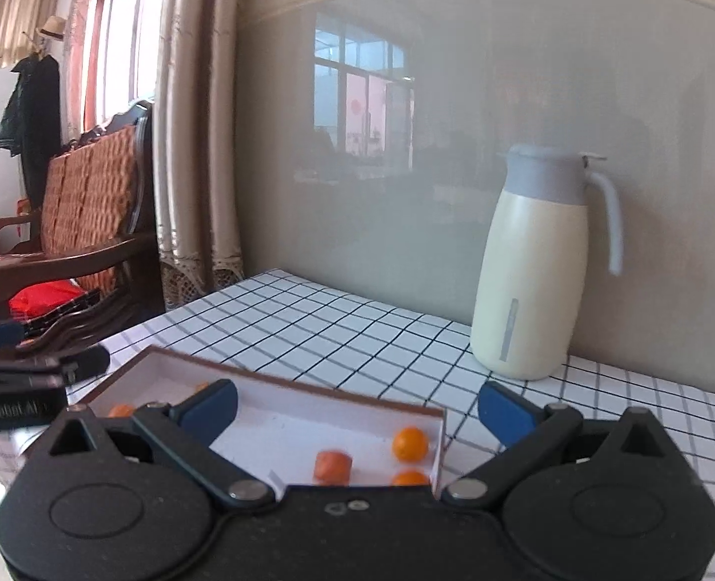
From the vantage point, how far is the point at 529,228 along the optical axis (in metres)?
0.369

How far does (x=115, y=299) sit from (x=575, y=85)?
3.404ft

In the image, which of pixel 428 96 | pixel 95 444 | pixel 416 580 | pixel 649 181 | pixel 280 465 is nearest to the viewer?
pixel 416 580

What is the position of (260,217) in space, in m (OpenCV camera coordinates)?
(-0.208, -0.157, 0.770)

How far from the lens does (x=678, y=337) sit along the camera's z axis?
0.377 meters

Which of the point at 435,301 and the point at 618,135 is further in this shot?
the point at 435,301

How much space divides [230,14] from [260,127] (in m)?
0.265

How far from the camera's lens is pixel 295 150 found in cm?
66.8

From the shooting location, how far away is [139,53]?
1.110 m

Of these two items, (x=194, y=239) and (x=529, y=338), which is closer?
(x=529, y=338)

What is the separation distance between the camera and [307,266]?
0.730 meters

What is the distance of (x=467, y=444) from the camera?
33.1 cm

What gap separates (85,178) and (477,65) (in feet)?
4.311

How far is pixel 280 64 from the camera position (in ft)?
2.060

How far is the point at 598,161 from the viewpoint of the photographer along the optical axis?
0.391m

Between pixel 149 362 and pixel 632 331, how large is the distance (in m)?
0.633

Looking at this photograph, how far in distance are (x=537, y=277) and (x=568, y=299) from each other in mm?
53

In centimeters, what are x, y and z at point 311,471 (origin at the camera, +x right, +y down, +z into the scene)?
(-4.0, 15.7, 29.5)

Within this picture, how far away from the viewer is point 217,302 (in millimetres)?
606

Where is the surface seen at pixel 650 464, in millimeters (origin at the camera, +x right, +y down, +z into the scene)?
(60, 35, 52)

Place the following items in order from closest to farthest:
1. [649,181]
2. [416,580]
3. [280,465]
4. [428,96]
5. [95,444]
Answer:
[416,580] → [95,444] → [280,465] → [649,181] → [428,96]

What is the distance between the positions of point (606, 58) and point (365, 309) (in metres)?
0.531

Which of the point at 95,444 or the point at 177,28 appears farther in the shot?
the point at 177,28
